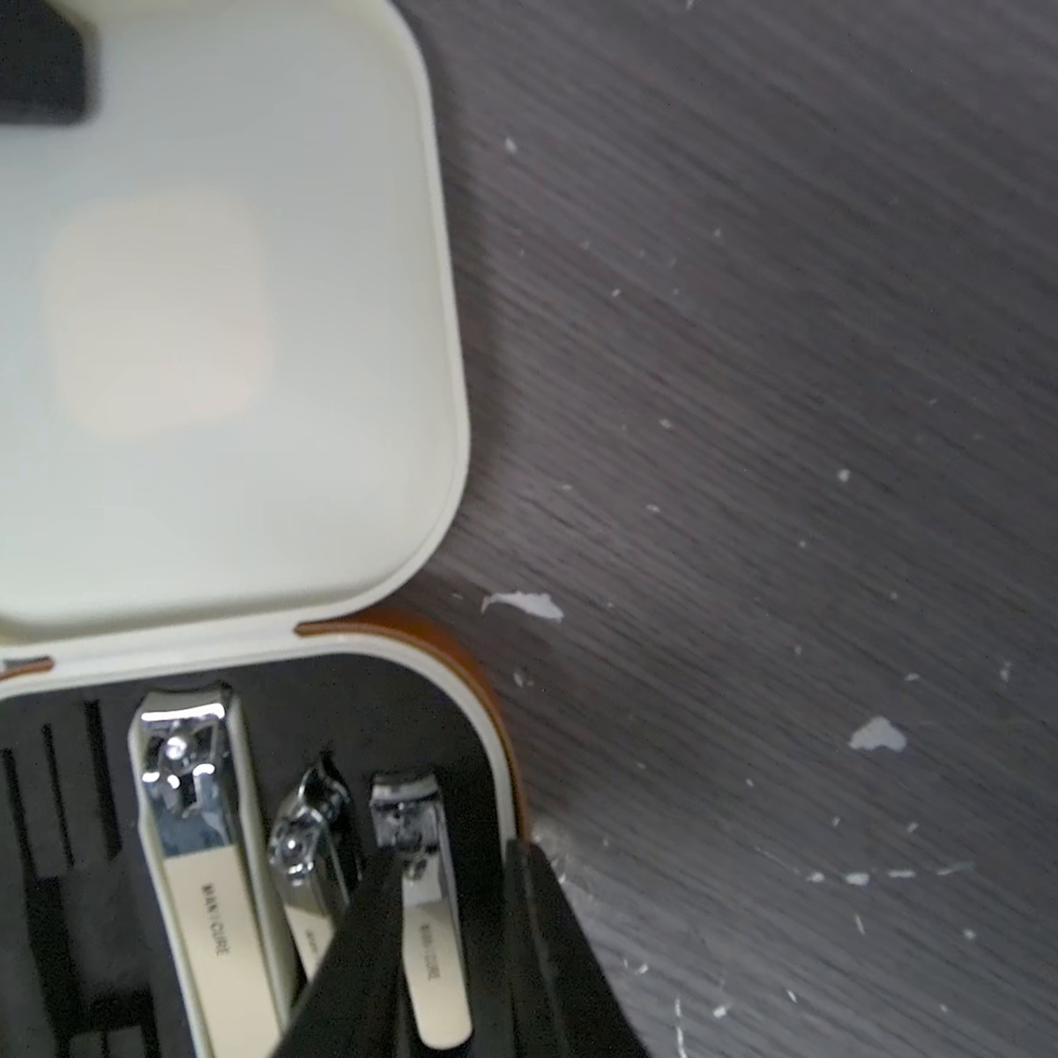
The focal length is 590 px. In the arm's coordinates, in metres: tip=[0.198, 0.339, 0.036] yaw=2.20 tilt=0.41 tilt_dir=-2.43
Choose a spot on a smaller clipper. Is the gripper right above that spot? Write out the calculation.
Smaller clipper: pixel (407, 809)
Spot straight below the gripper: (484, 841)
Offset right in the picture ≈ -0.013 m
Offset up in the picture ≈ 0.006 m
Picture right, in the arm's axes = (cos(yaw), sin(yaw)) = (cos(2.20), sin(2.20)) = (-0.589, 0.808)
Picture up, in the arm's axes = (-sin(yaw), cos(yaw)) = (-0.808, -0.589)
Move = offset right × picture right + offset up × picture up = -0.013 × (-0.589, 0.808) + 0.006 × (-0.808, -0.589) = (0.003, -0.014) m
New position = tip + move = (0.198, 0.339) + (0.003, -0.014) = (0.201, 0.325) m
Distance to move = √(0.003² + (-0.014)²) = 0.014 m
Lined up (within 0.02 m)? 0.014 < 0.02, so yes
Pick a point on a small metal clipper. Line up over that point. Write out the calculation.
Small metal clipper: pixel (184, 743)
Spot straight below the gripper: (484, 841)
Offset right in the picture ≈ -0.050 m
Offset up in the picture ≈ 0.016 m
Picture right, in the arm's axes = (cos(yaw), sin(yaw)) = (cos(2.20), sin(2.20)) = (-0.589, 0.808)
Picture up, in the arm's axes = (-sin(yaw), cos(yaw)) = (-0.808, -0.589)
Move = offset right × picture right + offset up × picture up = -0.050 × (-0.589, 0.808) + 0.016 × (-0.808, -0.589) = (0.017, -0.050) m
New position = tip + move = (0.198, 0.339) + (0.017, -0.050) = (0.215, 0.289) m
Distance to move = √(0.017² + (-0.050)²) = 0.053 m
Lined up before moving (within 0.02 m)? 0.053 ≥ 0.02, so no
